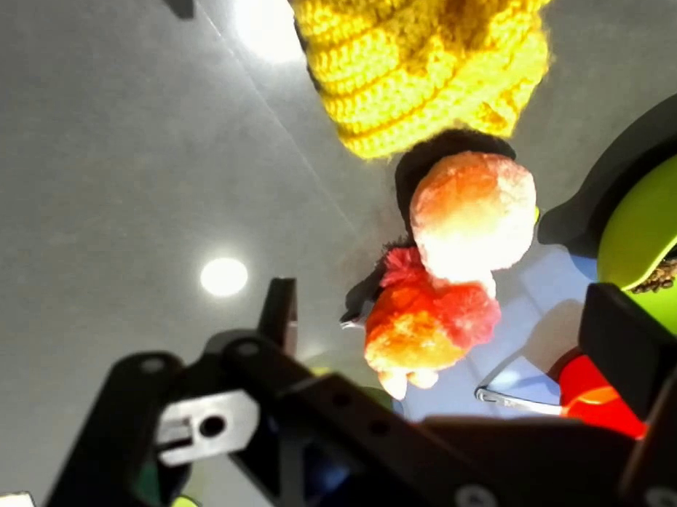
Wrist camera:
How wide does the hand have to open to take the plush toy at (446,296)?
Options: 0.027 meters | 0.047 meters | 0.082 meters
0.082 meters
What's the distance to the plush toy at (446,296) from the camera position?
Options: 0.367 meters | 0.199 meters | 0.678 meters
0.367 meters
